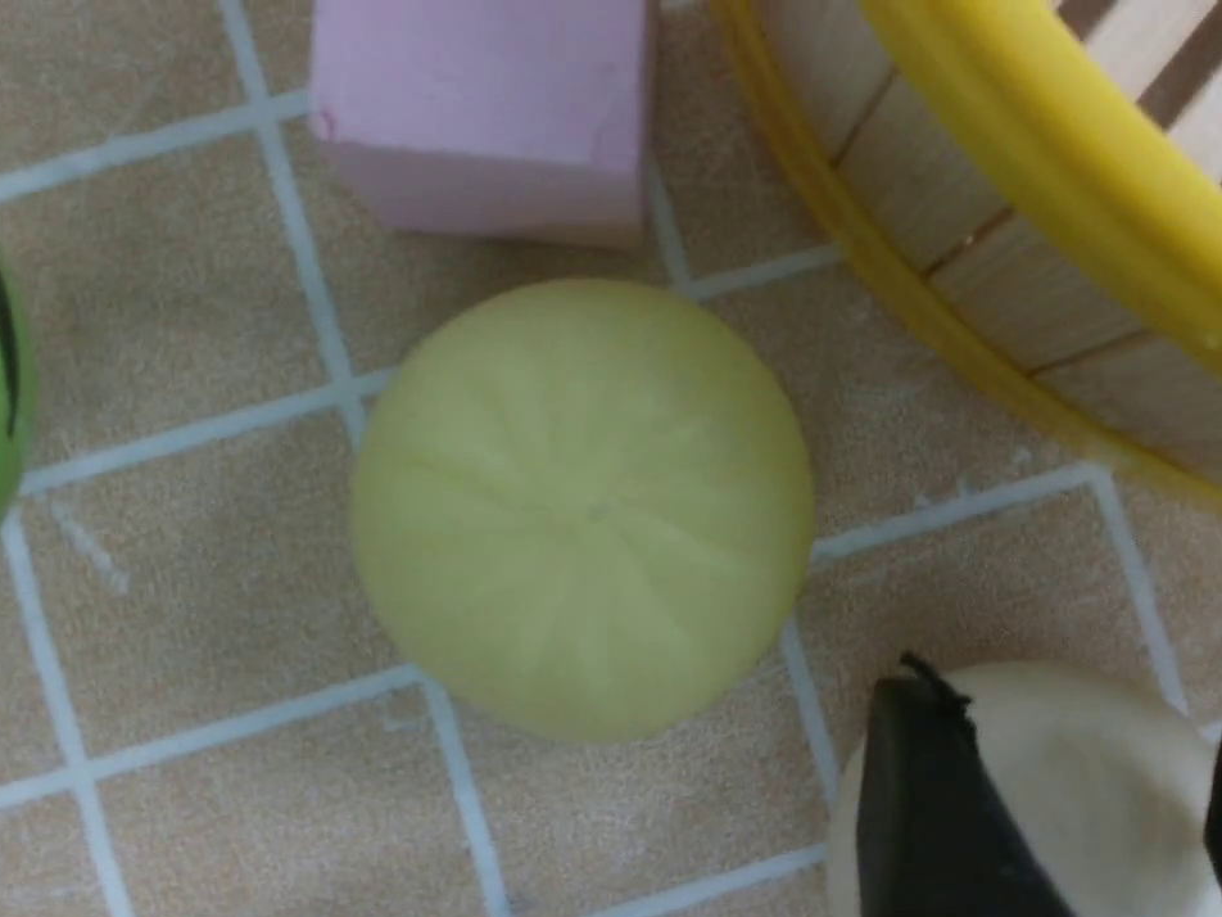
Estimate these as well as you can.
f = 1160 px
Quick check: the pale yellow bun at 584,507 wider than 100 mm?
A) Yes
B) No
B) No
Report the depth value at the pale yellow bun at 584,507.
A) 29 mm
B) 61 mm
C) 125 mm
C) 125 mm
